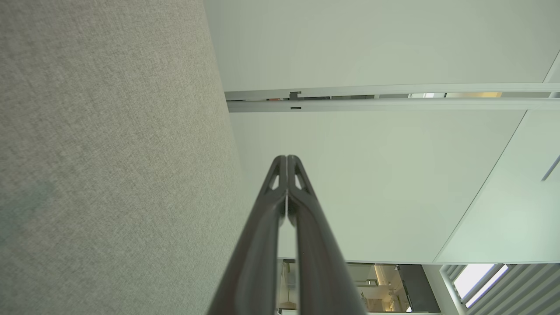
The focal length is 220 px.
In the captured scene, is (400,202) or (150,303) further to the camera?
(400,202)

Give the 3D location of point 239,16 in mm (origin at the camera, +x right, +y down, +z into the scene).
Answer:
(-108, -359, 561)

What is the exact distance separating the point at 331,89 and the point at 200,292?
1.943 feet

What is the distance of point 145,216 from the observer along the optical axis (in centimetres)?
18.7

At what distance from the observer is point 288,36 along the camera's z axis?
581 mm

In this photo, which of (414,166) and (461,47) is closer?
(461,47)

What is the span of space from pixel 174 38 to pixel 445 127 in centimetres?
78.4

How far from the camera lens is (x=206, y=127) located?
30.4 centimetres

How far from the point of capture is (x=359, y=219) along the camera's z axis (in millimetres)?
926

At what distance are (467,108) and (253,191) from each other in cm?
79.6

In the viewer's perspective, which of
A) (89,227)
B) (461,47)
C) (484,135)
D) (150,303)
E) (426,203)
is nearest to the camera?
(89,227)

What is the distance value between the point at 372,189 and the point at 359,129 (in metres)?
0.27

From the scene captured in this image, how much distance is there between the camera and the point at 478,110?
0.64m

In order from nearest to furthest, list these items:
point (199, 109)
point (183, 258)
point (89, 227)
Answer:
1. point (89, 227)
2. point (183, 258)
3. point (199, 109)

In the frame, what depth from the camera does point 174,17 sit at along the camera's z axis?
23.2 centimetres

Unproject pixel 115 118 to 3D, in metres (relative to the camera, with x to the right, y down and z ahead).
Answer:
(-0.124, -0.025, 0.158)

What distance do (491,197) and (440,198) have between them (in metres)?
0.21

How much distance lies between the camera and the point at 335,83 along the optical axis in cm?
63.8

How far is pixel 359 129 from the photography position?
2.323 ft

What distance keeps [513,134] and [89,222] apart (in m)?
1.05

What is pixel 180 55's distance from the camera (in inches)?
9.64

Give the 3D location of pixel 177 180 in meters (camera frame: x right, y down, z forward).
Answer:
(-0.112, 0.032, 0.233)

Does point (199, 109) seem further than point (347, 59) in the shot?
No
